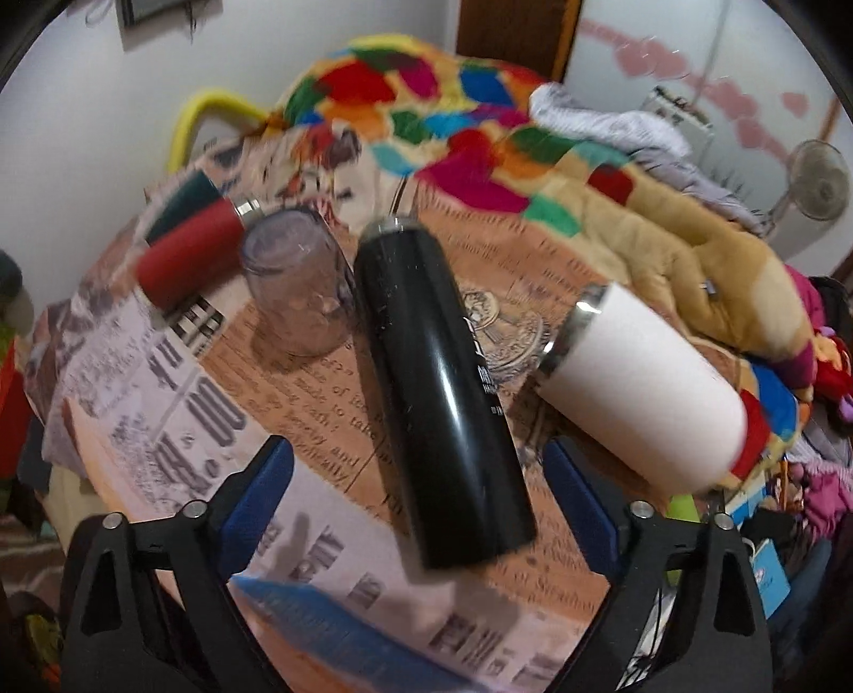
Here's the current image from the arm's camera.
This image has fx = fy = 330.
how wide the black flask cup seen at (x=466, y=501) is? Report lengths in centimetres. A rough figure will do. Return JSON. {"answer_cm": 6}
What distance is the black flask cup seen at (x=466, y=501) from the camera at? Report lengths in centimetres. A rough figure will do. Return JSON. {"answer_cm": 13}
